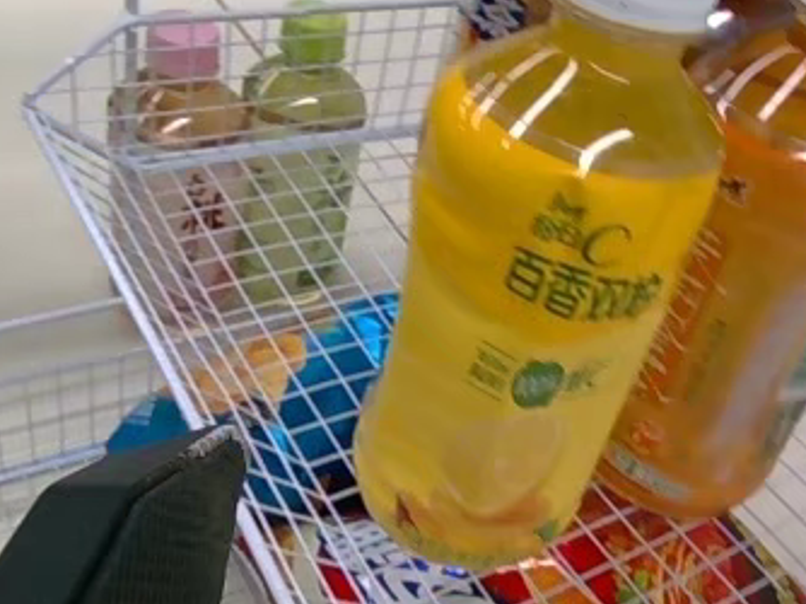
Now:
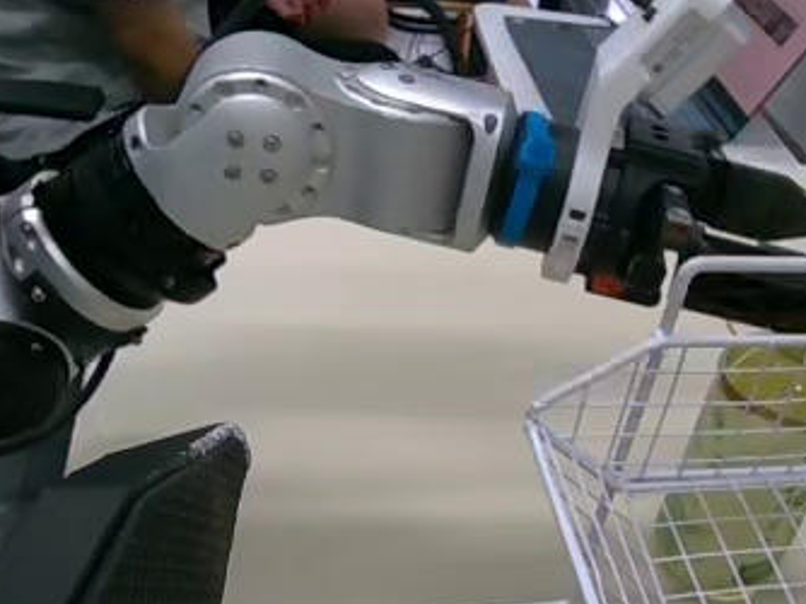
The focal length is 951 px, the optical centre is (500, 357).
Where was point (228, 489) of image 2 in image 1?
on the gripper
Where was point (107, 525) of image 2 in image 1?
on the gripper
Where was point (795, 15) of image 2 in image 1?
out of view
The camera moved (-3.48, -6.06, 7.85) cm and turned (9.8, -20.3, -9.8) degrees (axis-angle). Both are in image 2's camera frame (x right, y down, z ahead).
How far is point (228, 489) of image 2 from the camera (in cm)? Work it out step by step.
Match in image 1: it moves with the camera, so can't triangulate
Depth ~ 9.8 cm
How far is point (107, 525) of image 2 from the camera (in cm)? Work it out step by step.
Match in image 1: it moves with the camera, so can't triangulate
Depth ~ 7.1 cm
